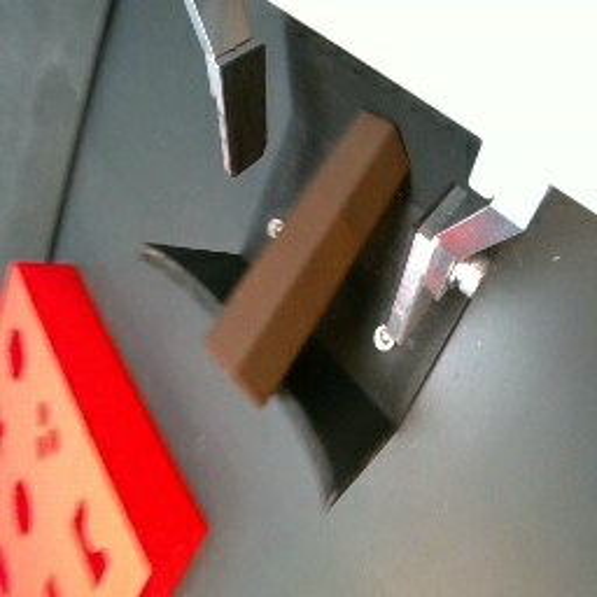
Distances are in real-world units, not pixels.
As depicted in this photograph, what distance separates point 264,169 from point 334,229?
0.100m

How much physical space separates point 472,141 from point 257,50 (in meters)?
0.086

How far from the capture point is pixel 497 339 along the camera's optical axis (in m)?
0.159

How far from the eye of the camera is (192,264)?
0.591ft

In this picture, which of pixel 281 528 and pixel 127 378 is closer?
pixel 281 528

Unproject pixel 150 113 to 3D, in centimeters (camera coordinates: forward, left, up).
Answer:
(28.2, 10.9, 10.9)

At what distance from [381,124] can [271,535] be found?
0.187m

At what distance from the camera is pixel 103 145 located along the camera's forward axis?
31.5 centimetres

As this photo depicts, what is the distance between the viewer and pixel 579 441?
0.144 m

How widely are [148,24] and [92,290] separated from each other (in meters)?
0.175

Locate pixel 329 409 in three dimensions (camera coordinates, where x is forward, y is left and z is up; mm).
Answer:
(155, -16, -34)

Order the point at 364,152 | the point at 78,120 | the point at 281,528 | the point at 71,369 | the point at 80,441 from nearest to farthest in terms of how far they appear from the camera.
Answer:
the point at 364,152 < the point at 281,528 < the point at 80,441 < the point at 71,369 < the point at 78,120

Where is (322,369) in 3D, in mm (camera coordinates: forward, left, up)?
(178, -15, -25)

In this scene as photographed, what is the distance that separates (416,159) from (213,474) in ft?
0.648

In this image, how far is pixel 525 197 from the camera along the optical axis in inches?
3.34

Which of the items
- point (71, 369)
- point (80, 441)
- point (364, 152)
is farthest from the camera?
point (71, 369)

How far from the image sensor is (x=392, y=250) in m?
0.176

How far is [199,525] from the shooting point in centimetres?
25.1

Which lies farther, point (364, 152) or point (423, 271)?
point (364, 152)

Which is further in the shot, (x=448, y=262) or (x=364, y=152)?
(x=364, y=152)

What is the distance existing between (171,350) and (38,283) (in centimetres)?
13.4

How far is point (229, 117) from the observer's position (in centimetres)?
15.0

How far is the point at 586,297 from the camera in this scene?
142mm
